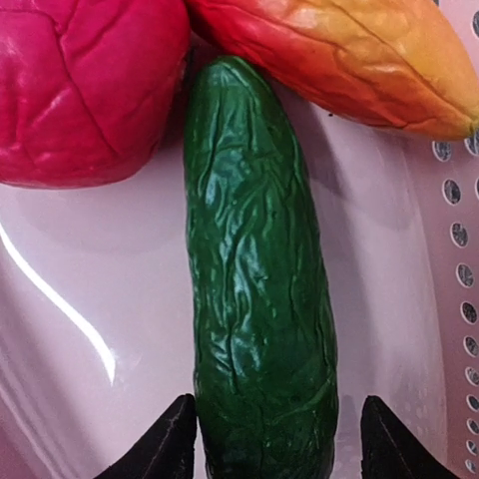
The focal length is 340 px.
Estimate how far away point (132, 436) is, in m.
0.11
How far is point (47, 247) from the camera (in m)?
0.10
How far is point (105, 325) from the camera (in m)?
0.10
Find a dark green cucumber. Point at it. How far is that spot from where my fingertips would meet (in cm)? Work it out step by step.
Where the fingertips would meet: at (279, 413), depth ≈ 9.4 cm
Dark green cucumber: at (265, 394), depth ≈ 7.5 cm
Ahead = object depth − fingertip depth = 7.5 − 9.4 = -1.9 cm
Right of the fingertips ≈ -0.3 cm
Down from the fingertips ≈ -1.6 cm
Distance = √(ahead² + right² + down²) = √((-1.9)² + (-0.3)² + (-1.6)²) = 2.5 cm
